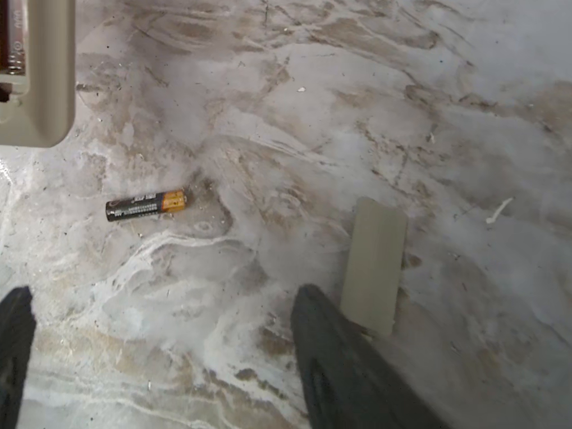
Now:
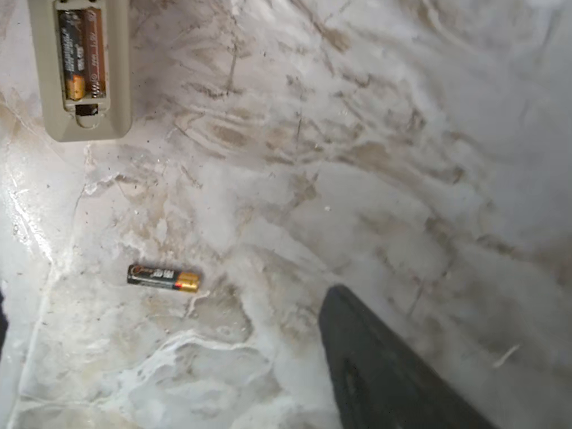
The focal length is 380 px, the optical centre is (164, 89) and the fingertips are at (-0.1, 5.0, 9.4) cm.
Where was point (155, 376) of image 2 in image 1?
[131, 283]
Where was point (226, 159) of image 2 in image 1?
[192, 54]
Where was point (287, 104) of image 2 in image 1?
out of view
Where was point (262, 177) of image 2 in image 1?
[232, 67]
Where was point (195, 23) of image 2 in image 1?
out of view
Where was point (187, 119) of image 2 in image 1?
[148, 20]
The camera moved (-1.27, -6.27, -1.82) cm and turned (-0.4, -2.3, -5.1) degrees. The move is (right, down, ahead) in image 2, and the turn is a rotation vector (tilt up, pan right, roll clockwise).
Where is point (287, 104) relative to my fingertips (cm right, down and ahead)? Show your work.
Same point in image 1: out of view, so can't triangulate
Depth by eye ≈ 25.6 cm
Right of the camera = (x − centre x) × depth ÷ focal length = (287 − 164) × 25.6 ÷ 380 = 8.3 cm
Down from the camera = (y − centre y) × depth ÷ focal length = (104 − 89) × 25.6 ÷ 380 = 1.0 cm
From the fingertips = (right, down, depth) − fingertips = (8.3, 1.0, 25.6) − (-0.1, 5.0, 9.4) = (8.4, -4.0, 16.2) cm
Would the fingertips close on that exact spot? no
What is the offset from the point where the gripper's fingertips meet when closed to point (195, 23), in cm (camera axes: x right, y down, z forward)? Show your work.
Same point in image 1: out of view, so can't triangulate
Depth by eye ≈ 28.1 cm
Right of the camera ≈ 2.3 cm
Down from the camera ≈ -4.6 cm
From the fingertips = (right, down, depth) − fingertips = (2.3, -4.6, 28.1) − (-0.1, 5.0, 9.4) = (2.4, -9.6, 18.7) cm
Would the fingertips close on that exact spot? no
